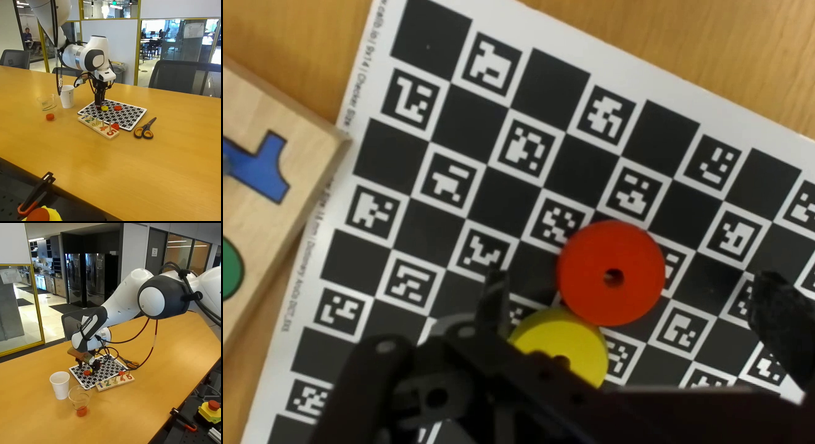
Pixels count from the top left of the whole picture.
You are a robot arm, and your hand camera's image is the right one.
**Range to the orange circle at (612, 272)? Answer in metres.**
About 0.15 metres

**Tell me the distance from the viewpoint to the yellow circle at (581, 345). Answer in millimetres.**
About 157 millimetres

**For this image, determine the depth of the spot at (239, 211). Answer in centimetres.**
About 14 centimetres

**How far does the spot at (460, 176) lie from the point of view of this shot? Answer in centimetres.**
About 15 centimetres

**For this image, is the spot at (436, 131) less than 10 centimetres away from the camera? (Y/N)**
N

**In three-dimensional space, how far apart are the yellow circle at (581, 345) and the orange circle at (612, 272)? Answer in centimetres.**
About 3 centimetres

